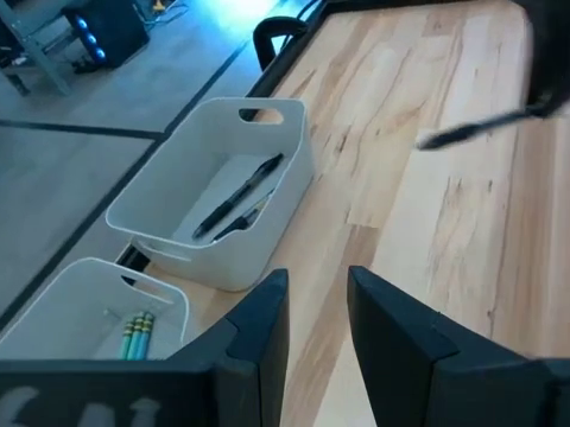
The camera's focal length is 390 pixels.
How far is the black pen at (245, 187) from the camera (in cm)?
45.8
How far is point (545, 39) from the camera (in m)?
0.243
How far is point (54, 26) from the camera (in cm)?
315.8
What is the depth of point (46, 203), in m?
2.119
